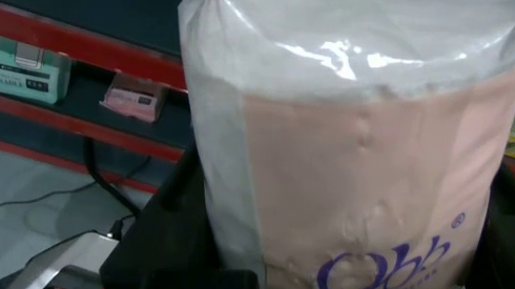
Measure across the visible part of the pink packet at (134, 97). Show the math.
True size ≈ 12.5 cm
Opposite edges: (107, 89), (162, 106)
Apparent size = √((162 − 107)² + (106 − 89)²) = 58 px
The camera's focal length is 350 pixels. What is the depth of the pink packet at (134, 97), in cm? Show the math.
Depth = focal length × true size ÷ apparent size = 350 × 12.5 ÷ 58 = 75.4 cm
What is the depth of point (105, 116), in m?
0.757
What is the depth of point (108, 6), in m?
0.409
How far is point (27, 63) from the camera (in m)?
0.727
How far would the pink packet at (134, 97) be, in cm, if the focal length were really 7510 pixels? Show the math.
Depth = focal length × true size ÷ apparent size = 7510 × 12.5 ÷ 58 = 1618.5 cm
